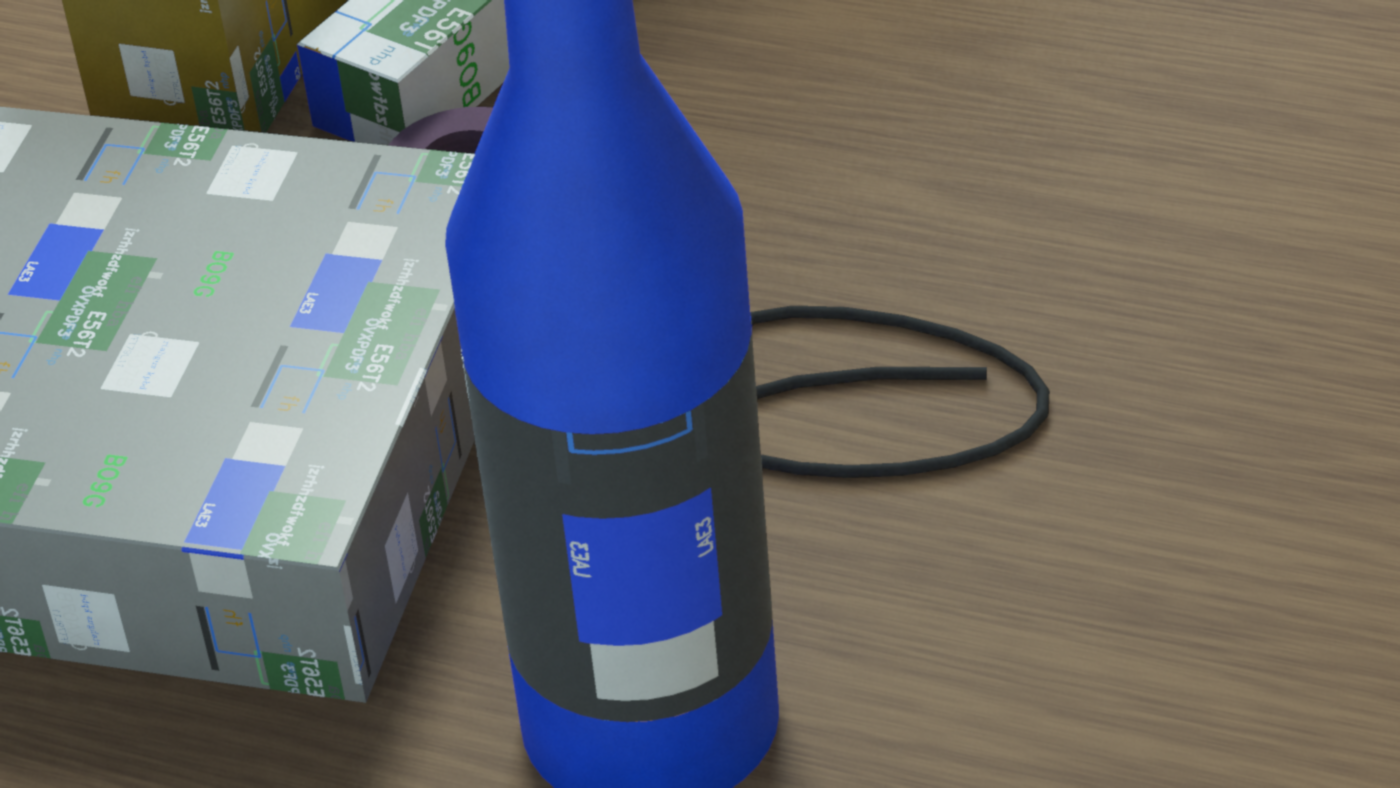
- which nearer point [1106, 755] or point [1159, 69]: point [1106, 755]
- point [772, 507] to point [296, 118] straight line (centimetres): 27.0
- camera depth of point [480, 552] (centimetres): 99.2
